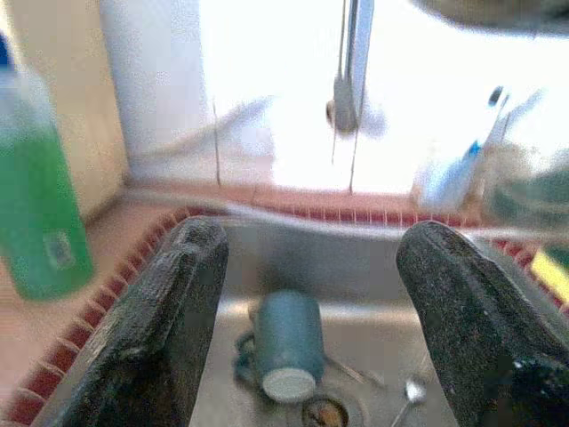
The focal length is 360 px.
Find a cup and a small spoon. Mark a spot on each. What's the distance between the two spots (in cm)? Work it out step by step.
Cup: at (287, 343), depth ≈ 37.3 cm
Small spoon: at (411, 392), depth ≈ 39.9 cm
Gap across the image ≈ 15.5 cm
Depth gap = 39.9 − 37.3 = 2.6 cm
Total distance = √(gap across the image² + depth gap²) = √(15.5² + 2.6²) = 15.7 cm
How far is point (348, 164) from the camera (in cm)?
48.9
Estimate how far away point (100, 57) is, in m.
0.39
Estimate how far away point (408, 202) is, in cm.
47.0
